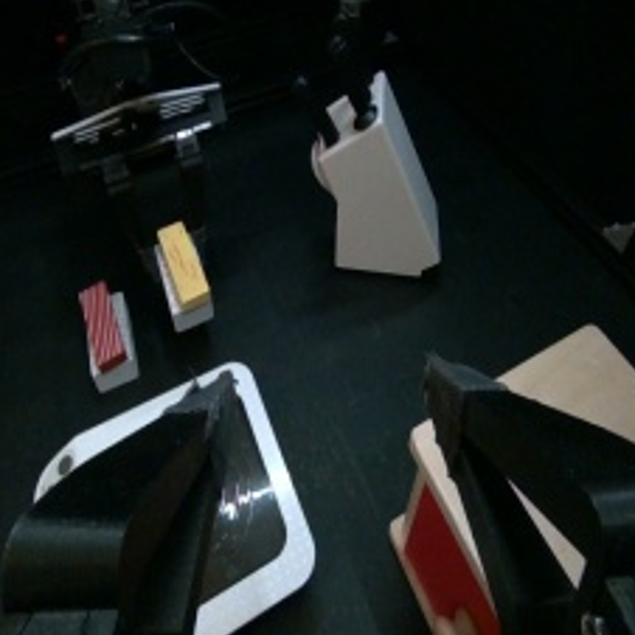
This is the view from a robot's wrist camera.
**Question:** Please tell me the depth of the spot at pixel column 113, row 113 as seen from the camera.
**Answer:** 38.5 centimetres

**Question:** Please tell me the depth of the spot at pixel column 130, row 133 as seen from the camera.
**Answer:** 39.5 centimetres

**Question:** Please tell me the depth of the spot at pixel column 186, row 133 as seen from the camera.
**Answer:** 40.4 centimetres

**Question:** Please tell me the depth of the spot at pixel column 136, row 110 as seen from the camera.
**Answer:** 38.9 centimetres

